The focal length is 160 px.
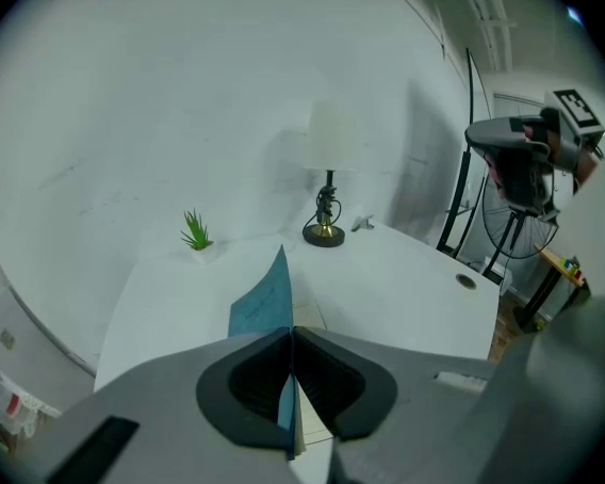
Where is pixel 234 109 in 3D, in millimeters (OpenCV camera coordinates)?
(-167, -339, 319)

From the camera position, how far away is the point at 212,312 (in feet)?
0.801

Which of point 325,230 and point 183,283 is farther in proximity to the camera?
point 325,230

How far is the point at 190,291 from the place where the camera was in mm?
277

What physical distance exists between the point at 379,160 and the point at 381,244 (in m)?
0.413

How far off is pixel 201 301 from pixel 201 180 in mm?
296

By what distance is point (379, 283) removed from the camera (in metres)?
0.337

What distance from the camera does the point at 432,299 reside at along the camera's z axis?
29.1 cm

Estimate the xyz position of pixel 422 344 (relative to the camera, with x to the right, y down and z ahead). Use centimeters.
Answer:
(19.8, 16.7, 20.4)

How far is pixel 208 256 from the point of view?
352 mm

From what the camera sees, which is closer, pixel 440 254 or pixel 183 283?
pixel 183 283

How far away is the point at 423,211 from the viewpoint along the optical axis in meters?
1.129

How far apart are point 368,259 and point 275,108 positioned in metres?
0.489

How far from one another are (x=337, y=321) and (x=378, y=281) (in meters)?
0.151

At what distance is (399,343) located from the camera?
21.0 cm

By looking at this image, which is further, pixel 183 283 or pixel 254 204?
pixel 254 204

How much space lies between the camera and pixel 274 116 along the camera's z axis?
37.5 cm

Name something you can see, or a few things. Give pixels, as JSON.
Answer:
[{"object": "cover", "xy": [263, 303]}]
